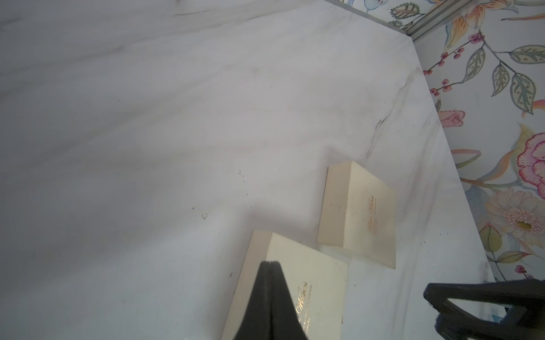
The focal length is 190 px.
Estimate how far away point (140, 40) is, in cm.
16.6
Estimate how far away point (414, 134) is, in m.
0.40
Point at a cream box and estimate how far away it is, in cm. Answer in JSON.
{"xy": [356, 229], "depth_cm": 20.0}
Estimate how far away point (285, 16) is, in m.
0.27
